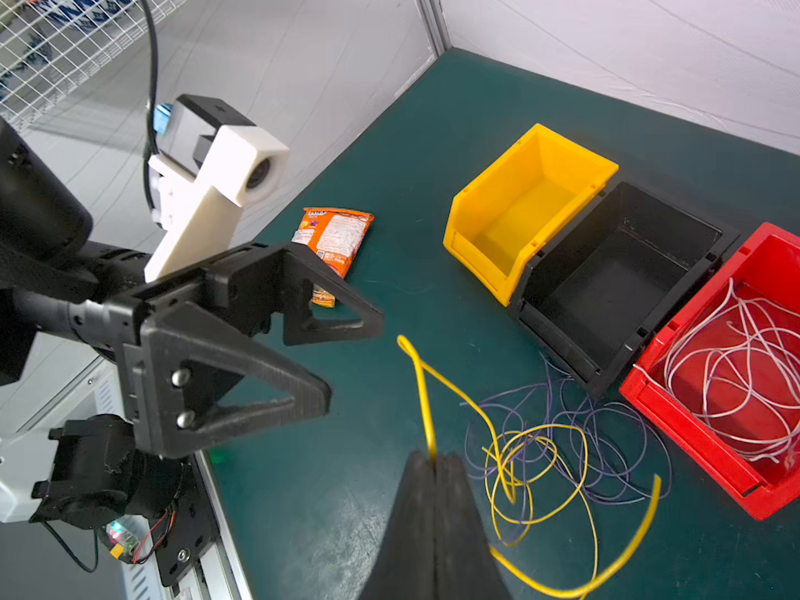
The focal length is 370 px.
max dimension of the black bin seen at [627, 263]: 19 cm
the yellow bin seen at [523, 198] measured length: 18 cm
